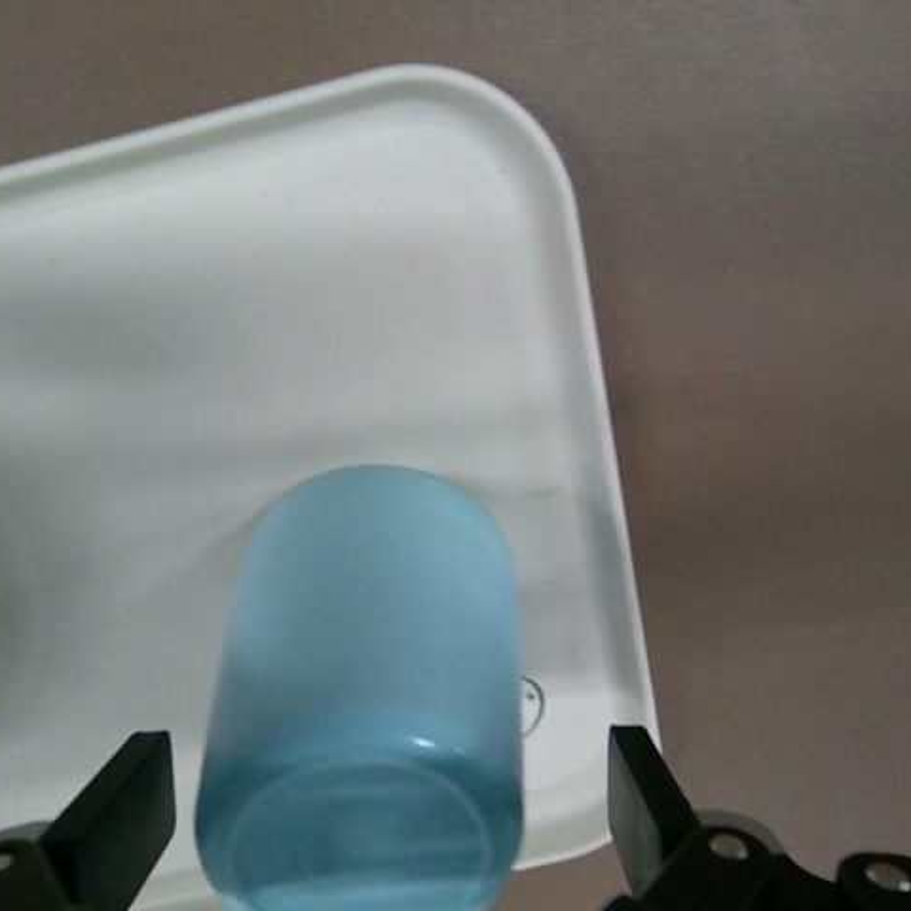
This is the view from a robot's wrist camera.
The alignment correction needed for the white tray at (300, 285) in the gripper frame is 22 millimeters to the left and 102 millimeters up.
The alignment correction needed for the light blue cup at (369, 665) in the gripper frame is 2 millimeters to the left and 31 millimeters up.
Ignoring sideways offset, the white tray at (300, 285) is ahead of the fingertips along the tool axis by 14 millimeters.
